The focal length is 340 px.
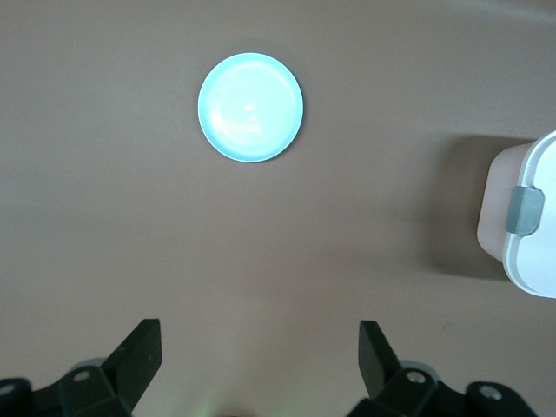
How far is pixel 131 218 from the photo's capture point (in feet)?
2.142

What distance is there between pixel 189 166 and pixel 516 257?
0.545 meters

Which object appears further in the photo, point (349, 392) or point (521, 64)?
point (349, 392)

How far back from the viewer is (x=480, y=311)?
0.637 m

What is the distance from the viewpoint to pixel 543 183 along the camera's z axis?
44.4 cm

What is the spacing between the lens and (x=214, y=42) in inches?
23.29

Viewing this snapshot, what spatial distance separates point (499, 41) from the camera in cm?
56.1

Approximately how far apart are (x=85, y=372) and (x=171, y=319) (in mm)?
621

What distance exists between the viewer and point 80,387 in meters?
0.099

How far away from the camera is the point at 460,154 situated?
1.950ft

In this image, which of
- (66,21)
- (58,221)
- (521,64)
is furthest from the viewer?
(58,221)

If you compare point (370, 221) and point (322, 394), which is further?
point (322, 394)

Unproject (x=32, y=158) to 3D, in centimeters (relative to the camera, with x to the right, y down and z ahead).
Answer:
(-48.1, -10.4, 64.7)

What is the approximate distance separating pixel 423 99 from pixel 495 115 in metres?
0.128

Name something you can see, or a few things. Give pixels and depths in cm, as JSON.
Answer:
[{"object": "blue plate", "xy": [250, 107], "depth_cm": 59.9}]

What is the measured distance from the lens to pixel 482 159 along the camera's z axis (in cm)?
59.3

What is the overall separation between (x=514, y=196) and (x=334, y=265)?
0.310m

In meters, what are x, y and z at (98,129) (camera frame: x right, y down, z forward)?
(-0.343, -0.157, 0.629)
